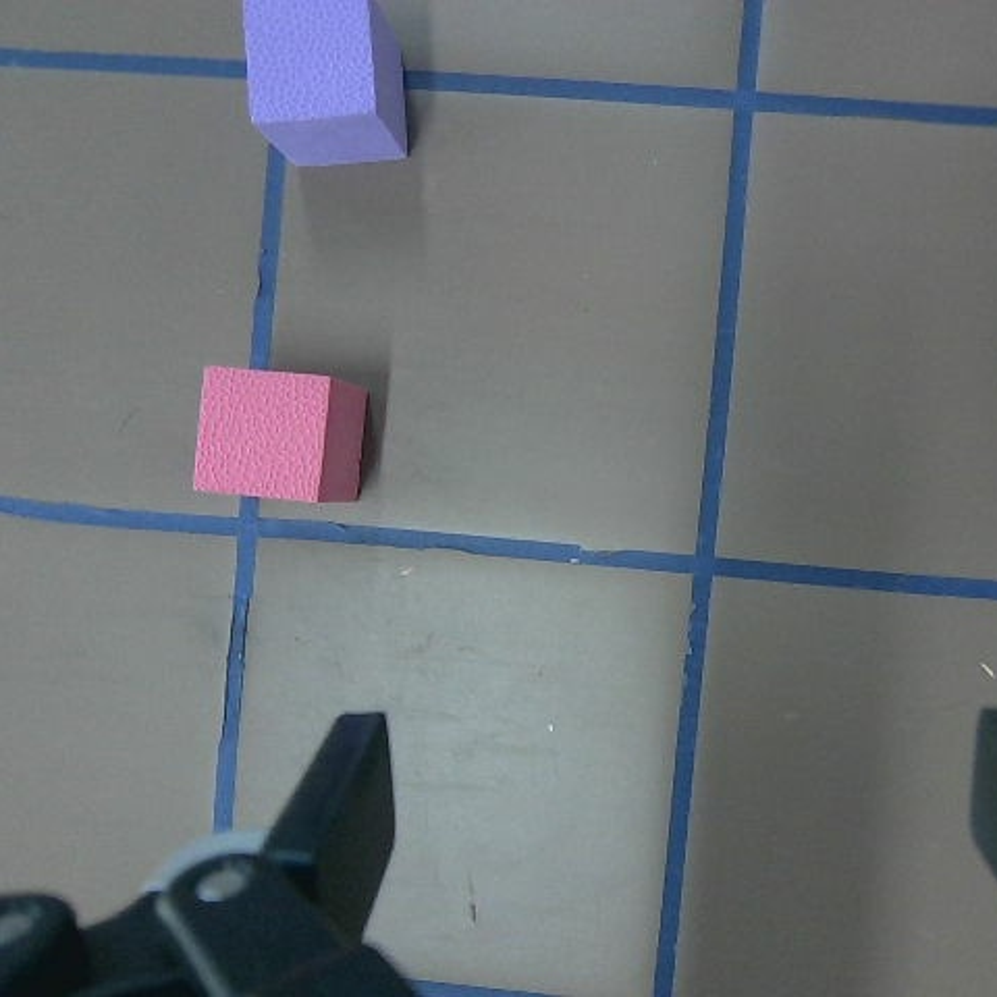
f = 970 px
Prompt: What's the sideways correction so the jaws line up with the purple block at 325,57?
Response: 5.8 inches to the left, more or less.

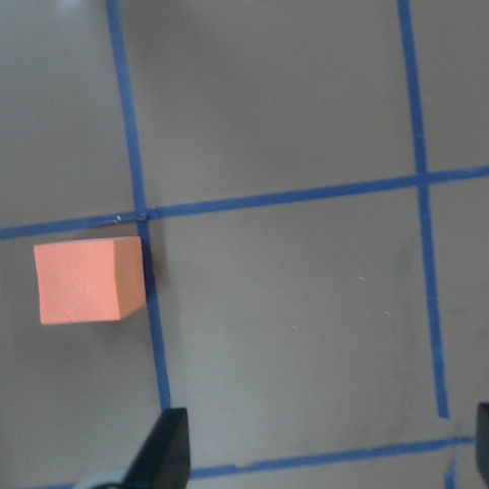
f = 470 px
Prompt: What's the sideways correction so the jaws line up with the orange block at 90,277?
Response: 6.5 inches to the left, more or less.

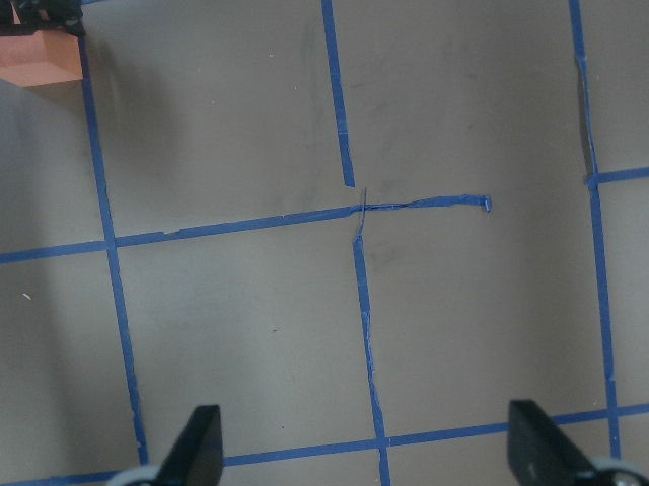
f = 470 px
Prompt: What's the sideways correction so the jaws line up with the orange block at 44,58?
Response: 10.1 inches to the left, more or less.

